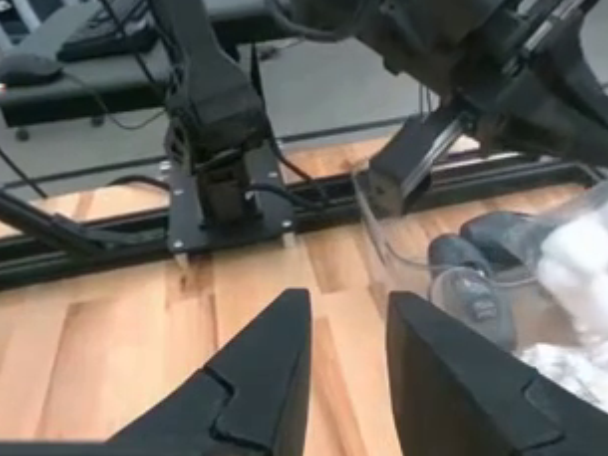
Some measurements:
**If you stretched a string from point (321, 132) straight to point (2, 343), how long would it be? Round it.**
About 242 cm

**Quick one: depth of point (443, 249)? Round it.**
About 51 cm

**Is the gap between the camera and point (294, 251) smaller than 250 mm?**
Nope

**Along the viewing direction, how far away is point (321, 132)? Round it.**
About 291 cm

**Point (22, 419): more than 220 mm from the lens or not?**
Yep

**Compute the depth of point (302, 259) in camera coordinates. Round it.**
About 62 cm

